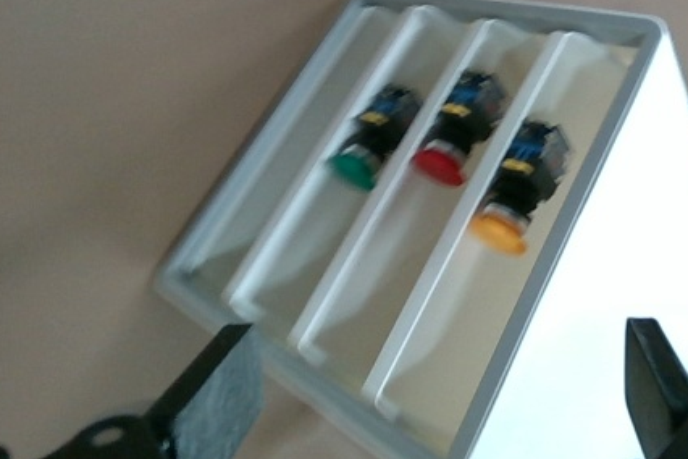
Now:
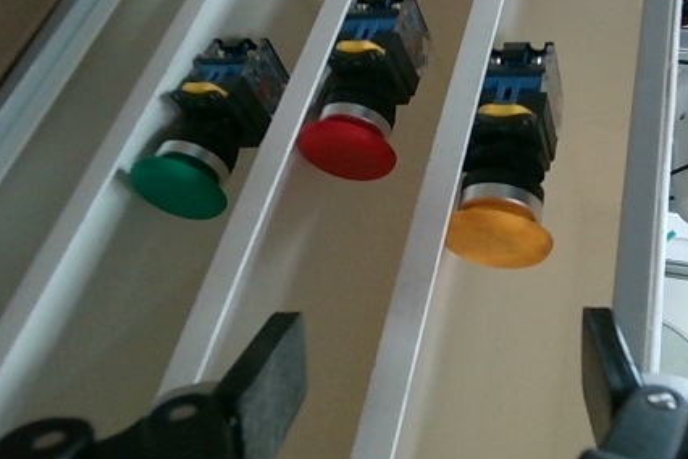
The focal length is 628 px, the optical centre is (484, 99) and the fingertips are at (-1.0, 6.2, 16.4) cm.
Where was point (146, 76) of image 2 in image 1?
[344, 105]
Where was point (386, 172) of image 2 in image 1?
[459, 184]
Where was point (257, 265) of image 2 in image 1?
[380, 225]
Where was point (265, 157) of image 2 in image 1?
[391, 166]
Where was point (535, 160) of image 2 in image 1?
[531, 196]
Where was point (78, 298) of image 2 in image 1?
[299, 224]
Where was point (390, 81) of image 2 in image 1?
[469, 131]
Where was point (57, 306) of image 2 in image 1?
[288, 227]
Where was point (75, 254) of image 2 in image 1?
[298, 202]
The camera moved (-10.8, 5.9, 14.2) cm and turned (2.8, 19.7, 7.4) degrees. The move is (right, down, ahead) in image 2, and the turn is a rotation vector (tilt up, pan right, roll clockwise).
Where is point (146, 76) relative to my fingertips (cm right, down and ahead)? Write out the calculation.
In image 1: (344, 105)
Lens distortion: small
Without the rotation = (344, 105) rotated by (-2.8, -19.7, -7.4) degrees = (92, 176)
Disparity in y = 176 - 76 = 100 px
Pixels from centre = 176 - 99 = 77 px
Depth = (focal length · move down - pixels from centre · move ahead) / disparity = (628 · 5.9 - 77 · 14.2) / 100 = (3705.2 - 1093.4) / 100 = 2611.8 / 100 = 26.1 cm
Right of the camera ≈ -14.2 cm
Down from the camera ≈ -0.9 cm
Offset = (right, down, depth) - fingertips = (-14.2, -0.9, 26.1) - (-1.0, 6.2, 16.4) = (-13.2, -7.1, 9.7) cm
Would the fingertips close on that exact spot? no
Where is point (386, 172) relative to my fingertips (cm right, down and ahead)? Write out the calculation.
In image 1: (459, 184)
Lens distortion: small
Without the rotation = (459, 184) rotated by (-2.8, -19.7, -7.4) degrees = (245, 241)
Disparity in x = 245 - 386 = -141 px
Pixels from centre = 245 - 484 = -239 px
Depth = (focal length · move right - pixels from centre · move ahead) / disparity = (628 · (-10.8) - (-239) · 14.2) / (-141) = (-6782.4 - (-3393.8)) / (-141) = -3388.6 / (-141) = 24.0 cm
Right of the camera = (x - centre x) · depth / focal length = (386 - 484) · 24.0 / 628 = -3.7 cm
Down from the camera = (y - centre y) · depth / focal length = (172 - 99) · 24.0 / 628 = 2.8 cm
Offset = (right, down, depth) - fingertips = (-3.7, 2.8, 24.0) - (-1.0, 6.2, 16.4) = (-2.7, -3.4, 7.6) cm
Would the fingertips close on that exact spot? no
